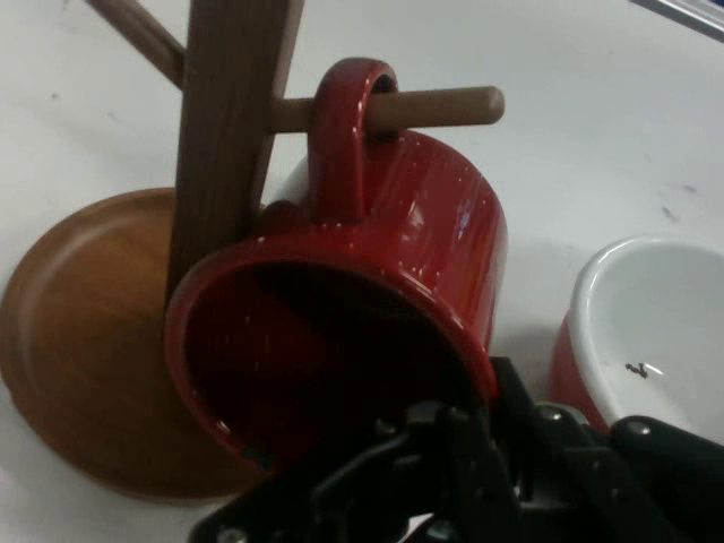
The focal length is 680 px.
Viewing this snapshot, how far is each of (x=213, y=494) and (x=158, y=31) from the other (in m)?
0.165

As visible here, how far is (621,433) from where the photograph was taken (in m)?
0.136

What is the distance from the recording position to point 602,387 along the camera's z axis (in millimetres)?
253

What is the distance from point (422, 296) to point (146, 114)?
0.926 feet

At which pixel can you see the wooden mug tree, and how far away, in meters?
(225, 135), 0.186 meters

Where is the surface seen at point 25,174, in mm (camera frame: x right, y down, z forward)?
(-162, -46, 333)

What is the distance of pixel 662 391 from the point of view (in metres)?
0.356

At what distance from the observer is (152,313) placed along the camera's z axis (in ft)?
0.949

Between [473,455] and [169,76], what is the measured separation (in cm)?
13.0

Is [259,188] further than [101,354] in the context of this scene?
No

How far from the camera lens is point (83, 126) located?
1.184ft

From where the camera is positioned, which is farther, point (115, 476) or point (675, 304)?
point (675, 304)

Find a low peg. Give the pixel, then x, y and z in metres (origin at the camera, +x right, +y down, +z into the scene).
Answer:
(441,108), at (0.020, -0.040, 0.170)

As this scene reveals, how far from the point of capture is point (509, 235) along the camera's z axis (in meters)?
0.403

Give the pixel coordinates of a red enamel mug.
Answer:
(385, 294)

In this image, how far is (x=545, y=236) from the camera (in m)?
0.411

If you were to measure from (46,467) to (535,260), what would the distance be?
0.270m

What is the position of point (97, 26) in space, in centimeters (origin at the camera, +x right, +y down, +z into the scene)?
(-15.7, -14.5, 41.0)

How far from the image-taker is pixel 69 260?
0.288 m

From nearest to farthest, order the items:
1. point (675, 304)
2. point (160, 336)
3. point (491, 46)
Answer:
point (160, 336) < point (675, 304) < point (491, 46)
